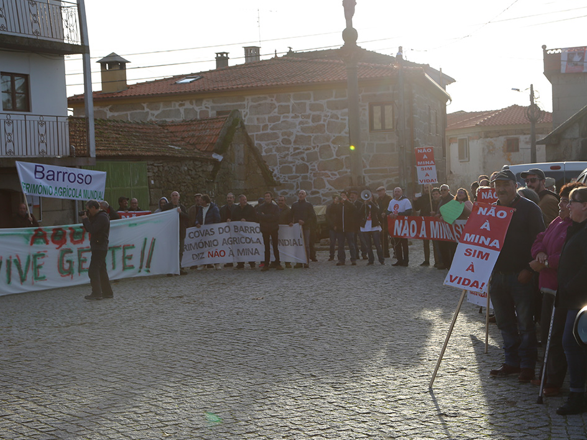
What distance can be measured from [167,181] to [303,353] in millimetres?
17943

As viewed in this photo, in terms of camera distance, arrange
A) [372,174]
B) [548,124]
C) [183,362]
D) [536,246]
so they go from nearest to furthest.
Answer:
[536,246] → [183,362] → [372,174] → [548,124]

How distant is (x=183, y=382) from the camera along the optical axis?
24.0 ft

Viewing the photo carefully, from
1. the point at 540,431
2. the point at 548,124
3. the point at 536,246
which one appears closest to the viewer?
the point at 540,431

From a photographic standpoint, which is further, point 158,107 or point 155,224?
point 158,107

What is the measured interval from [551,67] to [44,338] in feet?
119

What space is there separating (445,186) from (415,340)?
28.2 feet

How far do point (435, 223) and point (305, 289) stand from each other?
12.5 ft

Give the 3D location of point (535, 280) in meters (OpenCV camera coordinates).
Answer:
(2.62, 0.66, 7.80)

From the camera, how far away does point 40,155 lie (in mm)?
22456

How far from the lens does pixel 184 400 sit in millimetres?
6625

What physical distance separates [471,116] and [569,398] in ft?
234

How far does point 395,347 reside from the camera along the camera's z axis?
28.5ft

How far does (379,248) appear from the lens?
1912 cm

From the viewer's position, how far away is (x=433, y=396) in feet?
21.5

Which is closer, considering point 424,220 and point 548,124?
point 424,220

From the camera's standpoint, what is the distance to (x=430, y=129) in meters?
36.3

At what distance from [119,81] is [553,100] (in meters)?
24.5

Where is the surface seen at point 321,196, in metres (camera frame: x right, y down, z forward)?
(1.24, -1.07, 32.36)

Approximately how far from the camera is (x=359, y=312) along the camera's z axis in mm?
11299

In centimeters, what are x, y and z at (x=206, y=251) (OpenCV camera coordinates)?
(-229, 83, 1902)

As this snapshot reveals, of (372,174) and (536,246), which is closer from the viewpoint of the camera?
(536,246)

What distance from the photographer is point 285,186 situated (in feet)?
108
